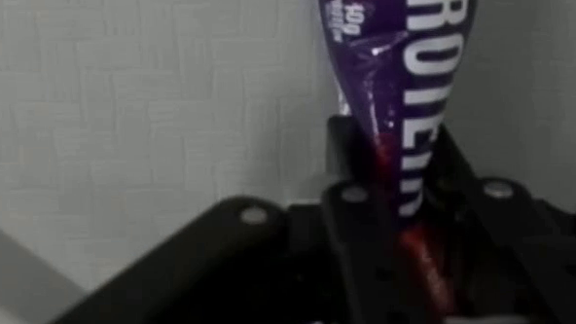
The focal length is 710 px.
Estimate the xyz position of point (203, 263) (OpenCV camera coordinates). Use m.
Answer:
(-0.013, 0.015, 0.108)

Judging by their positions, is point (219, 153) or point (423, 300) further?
point (219, 153)

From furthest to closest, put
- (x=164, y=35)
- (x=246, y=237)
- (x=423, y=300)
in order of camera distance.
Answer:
(x=164, y=35), (x=246, y=237), (x=423, y=300)

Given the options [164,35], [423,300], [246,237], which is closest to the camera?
[423,300]

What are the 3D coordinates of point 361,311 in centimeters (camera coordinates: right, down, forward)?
(0.9, 1.8, 9.2)

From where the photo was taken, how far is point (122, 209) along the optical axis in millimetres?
191

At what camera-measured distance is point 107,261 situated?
19.8 cm

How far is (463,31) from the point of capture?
0.124 metres

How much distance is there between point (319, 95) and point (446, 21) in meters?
0.062

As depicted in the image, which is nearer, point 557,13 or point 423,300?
point 423,300

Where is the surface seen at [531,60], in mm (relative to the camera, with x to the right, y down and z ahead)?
(61, -26, 180)

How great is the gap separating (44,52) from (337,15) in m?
0.081

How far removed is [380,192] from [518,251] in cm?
2.7

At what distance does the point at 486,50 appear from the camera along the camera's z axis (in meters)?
0.178

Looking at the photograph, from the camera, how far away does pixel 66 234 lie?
19.3cm

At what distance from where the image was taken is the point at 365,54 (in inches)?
4.96

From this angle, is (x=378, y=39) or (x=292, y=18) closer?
(x=378, y=39)

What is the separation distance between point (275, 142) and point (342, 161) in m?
0.045

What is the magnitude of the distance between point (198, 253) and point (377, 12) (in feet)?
0.163

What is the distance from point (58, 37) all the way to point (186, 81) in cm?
3.2

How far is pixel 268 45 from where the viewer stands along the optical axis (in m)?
0.172

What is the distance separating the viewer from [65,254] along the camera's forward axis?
0.196m

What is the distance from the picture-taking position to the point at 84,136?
0.590 feet
